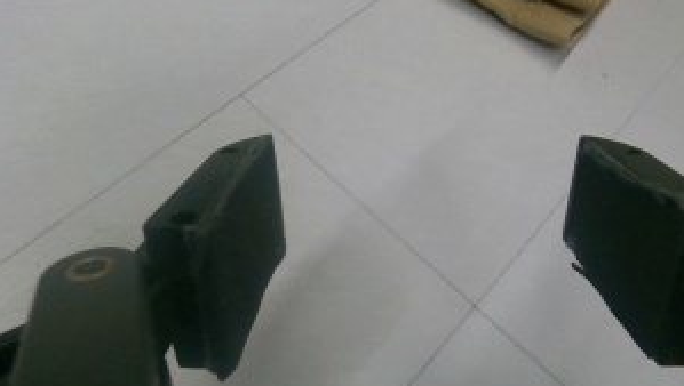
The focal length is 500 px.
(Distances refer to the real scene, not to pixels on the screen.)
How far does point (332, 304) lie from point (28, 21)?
12.6cm

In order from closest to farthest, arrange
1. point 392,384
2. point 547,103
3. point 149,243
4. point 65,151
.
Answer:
point 149,243 → point 392,384 → point 65,151 → point 547,103

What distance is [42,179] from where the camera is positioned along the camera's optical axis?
0.455 ft

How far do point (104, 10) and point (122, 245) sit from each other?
0.080 meters

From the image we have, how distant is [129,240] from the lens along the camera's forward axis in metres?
0.133

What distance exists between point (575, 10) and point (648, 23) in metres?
0.037

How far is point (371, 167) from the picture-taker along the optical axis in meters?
0.148

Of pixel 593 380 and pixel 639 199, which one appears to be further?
pixel 593 380

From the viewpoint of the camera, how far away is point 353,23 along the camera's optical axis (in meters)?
0.172

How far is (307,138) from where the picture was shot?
15.0 cm

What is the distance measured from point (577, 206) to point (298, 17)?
0.113m

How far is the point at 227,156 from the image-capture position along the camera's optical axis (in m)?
0.101

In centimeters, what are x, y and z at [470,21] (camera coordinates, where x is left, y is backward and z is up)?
(-4.6, -17.8, 6.2)

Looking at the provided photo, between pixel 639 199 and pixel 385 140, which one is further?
pixel 385 140

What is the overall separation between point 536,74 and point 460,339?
0.097m

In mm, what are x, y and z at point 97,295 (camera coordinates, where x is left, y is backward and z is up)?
(33, -71, -14)

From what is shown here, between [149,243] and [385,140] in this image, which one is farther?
[385,140]

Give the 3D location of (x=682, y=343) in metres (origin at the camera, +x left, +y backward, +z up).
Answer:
(-0.057, -0.077, -0.025)

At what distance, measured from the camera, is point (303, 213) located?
140mm

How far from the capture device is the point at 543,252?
5.48 inches

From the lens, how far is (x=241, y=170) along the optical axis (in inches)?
3.72

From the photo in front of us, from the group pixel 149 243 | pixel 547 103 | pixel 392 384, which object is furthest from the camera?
pixel 547 103

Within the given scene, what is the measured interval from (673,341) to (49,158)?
0.152 m
